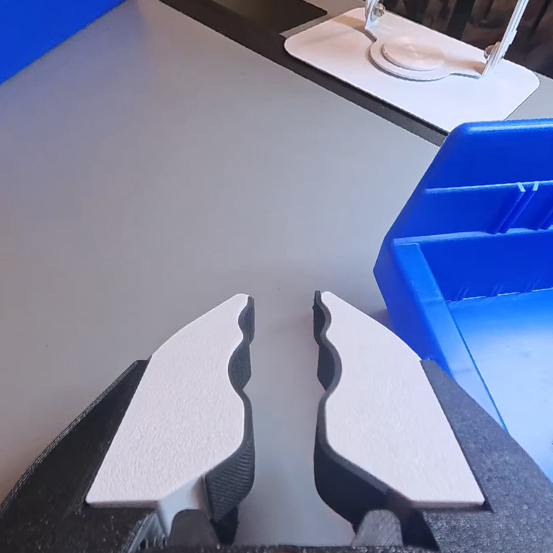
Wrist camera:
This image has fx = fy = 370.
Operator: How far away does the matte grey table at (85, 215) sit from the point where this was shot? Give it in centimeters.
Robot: 25.0 centimeters
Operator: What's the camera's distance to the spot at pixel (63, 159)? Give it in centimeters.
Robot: 28.4 centimeters
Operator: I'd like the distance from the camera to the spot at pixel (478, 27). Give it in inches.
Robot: 88.6 inches
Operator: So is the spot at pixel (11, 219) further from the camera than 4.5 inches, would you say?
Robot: Yes
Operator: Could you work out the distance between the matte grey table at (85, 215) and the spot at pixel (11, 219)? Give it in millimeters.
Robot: 45 millimeters
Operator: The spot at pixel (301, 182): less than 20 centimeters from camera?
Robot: No
